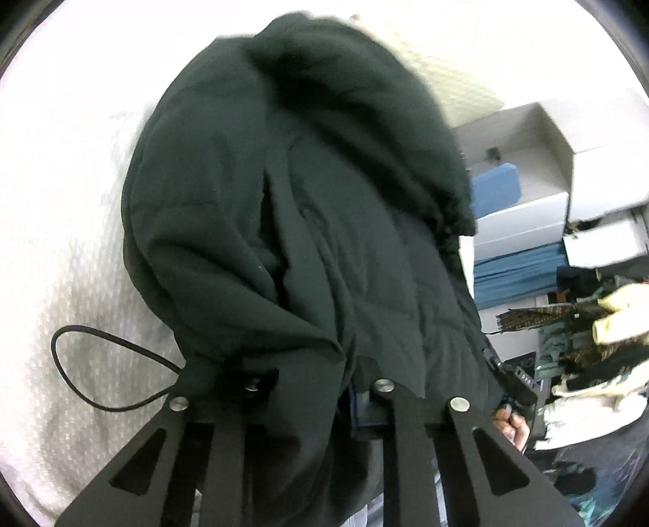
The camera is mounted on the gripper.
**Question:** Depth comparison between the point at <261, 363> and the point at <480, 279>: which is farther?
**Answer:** The point at <480, 279> is further away.

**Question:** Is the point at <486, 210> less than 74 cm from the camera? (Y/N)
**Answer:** N

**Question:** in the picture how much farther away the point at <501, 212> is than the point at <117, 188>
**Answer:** By about 107.5 cm.

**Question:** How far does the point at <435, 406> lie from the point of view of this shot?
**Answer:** It's roughly 6.9 cm from the lens.

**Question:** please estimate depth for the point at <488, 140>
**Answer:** I'd say 116.5 cm.

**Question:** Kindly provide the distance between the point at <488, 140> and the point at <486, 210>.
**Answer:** 49.7 cm or so.

